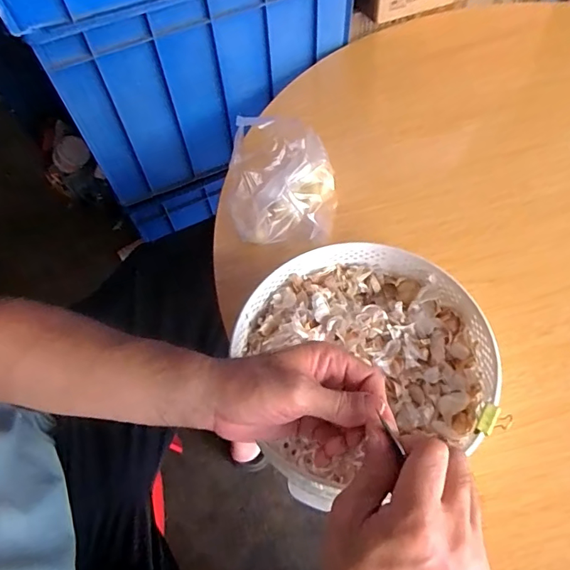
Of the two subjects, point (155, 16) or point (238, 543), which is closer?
point (155, 16)

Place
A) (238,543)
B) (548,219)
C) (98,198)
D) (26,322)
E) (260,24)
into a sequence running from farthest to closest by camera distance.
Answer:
(98,198), (238,543), (260,24), (548,219), (26,322)

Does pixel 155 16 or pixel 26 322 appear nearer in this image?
pixel 26 322

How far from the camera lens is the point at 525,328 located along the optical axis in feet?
1.543

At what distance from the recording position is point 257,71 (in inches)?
28.91

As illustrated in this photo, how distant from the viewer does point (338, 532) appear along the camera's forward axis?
271 mm

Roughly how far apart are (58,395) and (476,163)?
555 mm

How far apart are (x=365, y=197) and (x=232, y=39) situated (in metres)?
0.324

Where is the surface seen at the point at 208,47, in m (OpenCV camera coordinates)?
(-0.114, -0.352, 0.670)

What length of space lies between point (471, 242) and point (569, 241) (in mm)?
110

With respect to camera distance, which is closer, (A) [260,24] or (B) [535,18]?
(A) [260,24]

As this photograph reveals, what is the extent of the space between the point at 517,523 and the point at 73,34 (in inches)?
27.82

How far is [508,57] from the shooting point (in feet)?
2.553

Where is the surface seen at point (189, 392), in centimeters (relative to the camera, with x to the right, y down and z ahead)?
(-6.8, 7.7, 32.2)

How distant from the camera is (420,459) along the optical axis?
254 millimetres

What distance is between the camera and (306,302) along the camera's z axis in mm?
471

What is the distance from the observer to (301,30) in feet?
2.327

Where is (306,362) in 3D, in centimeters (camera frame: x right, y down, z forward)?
(1.5, 5.4, 31.3)

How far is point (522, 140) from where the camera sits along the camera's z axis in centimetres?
62.0

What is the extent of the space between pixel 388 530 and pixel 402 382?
0.197 meters

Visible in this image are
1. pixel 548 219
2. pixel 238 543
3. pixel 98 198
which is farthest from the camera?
pixel 98 198

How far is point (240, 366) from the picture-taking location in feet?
1.046

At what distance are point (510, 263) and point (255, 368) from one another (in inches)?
13.77
